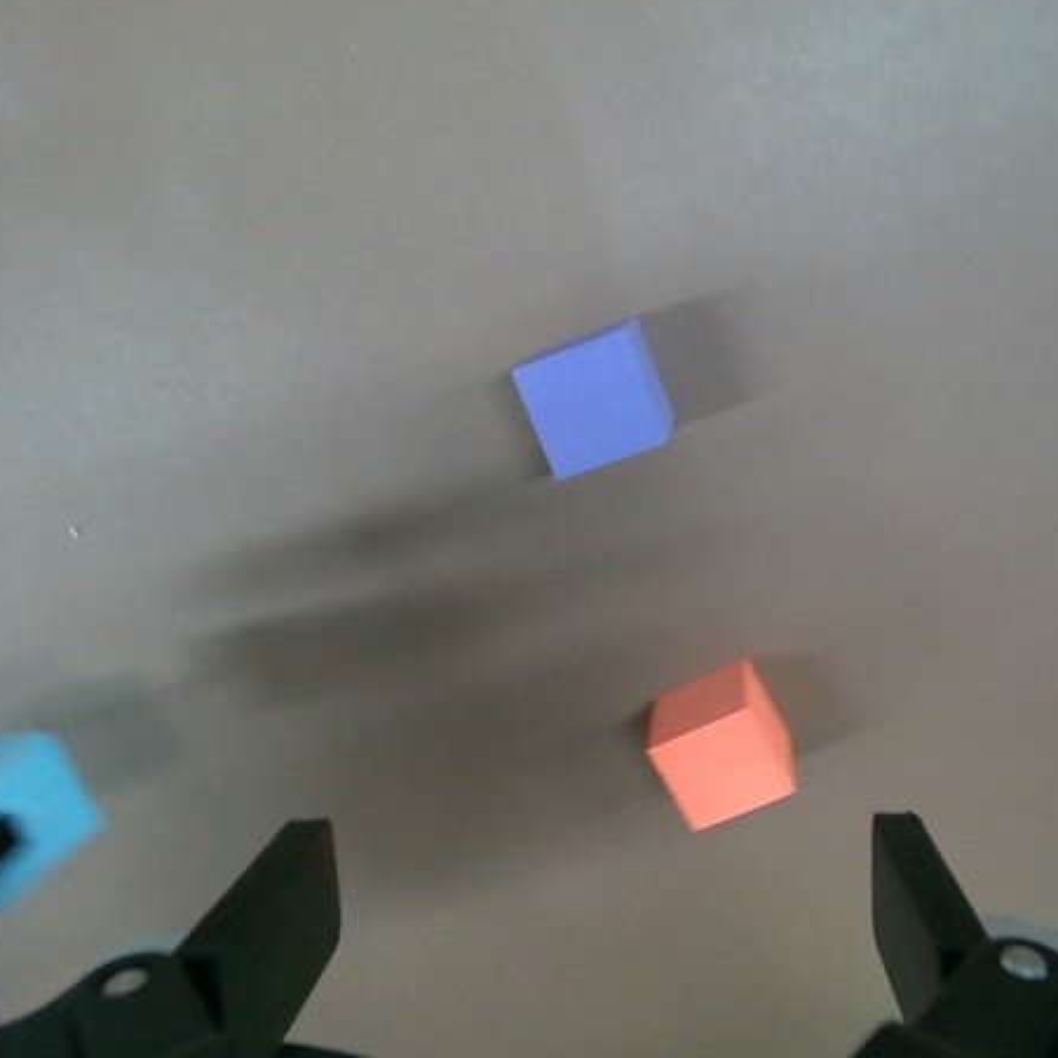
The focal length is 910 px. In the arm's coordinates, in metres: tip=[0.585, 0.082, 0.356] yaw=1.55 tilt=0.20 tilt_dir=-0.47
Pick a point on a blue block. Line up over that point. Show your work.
Blue block: at (594, 395)
Where the gripper would land: (695, 417)
Error right in the picture: about -0.047 m
Error up in the picture: about 0.024 m
Picture right, in the arm's axes = (cos(yaw), sin(yaw)) = (cos(1.55), sin(1.55)) = (0.021, 1.000)
Picture up, in the arm's axes = (-sin(yaw), cos(yaw)) = (-1.000, 0.021)
Move = error right * picture right + error up * picture up = -0.047 * (0.021, 1.000) + 0.024 * (-1.000, 0.021) = (-0.025, -0.046) m
Goal = tip + move = (0.585, 0.082) + (-0.025, -0.046) = (0.560, 0.036) m
Length of the move = sqrt((-0.025)^2 + (-0.046)^2) = 0.052 m
Already lined up (within 0.02 m)? 0.052 >= 0.02, so no
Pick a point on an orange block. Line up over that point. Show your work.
Orange block: at (719, 735)
Where the gripper would land: (695, 417)
Error right in the picture: about 0.015 m
Error up in the picture: about -0.166 m
Picture right, in the arm's axes = (cos(yaw), sin(yaw)) = (cos(1.55), sin(1.55)) = (0.021, 1.000)
Picture up, in the arm's axes = (-sin(yaw), cos(yaw)) = (-1.000, 0.021)
Move = error right * picture right + error up * picture up = 0.015 * (0.021, 1.000) + (-0.166) * (-1.000, 0.021) = (0.166, 0.012) m
Goal = tip + move = (0.585, 0.082) + (0.166, 0.012) = (0.751, 0.094) m
Length of the move = sqrt(0.166^2 + 0.012^2) = 0.166 m
Already lined up (within 0.02 m)? 0.166 >= 0.02, so no
